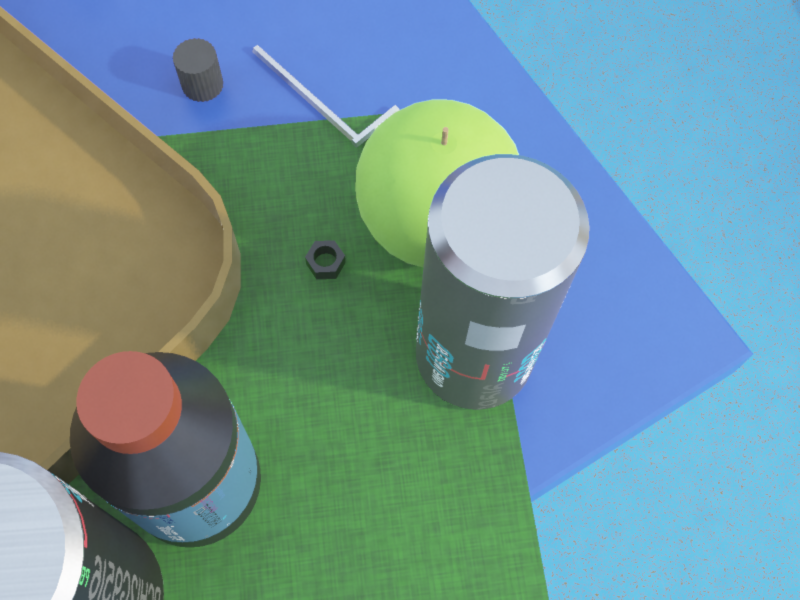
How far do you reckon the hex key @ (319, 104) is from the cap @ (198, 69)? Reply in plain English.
Around 6.1 cm.
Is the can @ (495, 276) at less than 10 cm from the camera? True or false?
false
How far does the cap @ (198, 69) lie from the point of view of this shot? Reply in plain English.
Somewhere near 46.4 cm.
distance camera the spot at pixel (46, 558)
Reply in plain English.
Around 27.8 cm.
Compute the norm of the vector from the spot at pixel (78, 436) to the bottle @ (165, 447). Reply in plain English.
It's about 3.5 cm.
